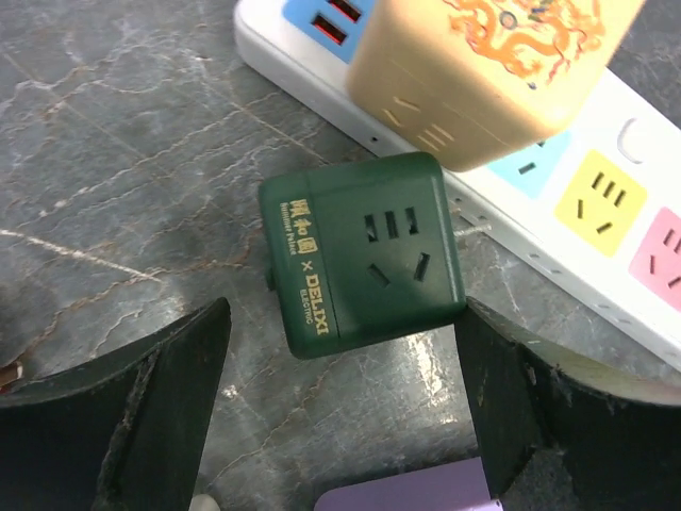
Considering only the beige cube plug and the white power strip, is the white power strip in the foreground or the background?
the background
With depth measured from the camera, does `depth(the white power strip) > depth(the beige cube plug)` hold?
yes
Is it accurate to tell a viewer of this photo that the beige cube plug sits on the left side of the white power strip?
yes
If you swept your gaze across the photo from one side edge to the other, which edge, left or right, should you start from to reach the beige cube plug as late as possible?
left
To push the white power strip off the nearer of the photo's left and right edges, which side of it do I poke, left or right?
left
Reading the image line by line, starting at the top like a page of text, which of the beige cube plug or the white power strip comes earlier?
the beige cube plug
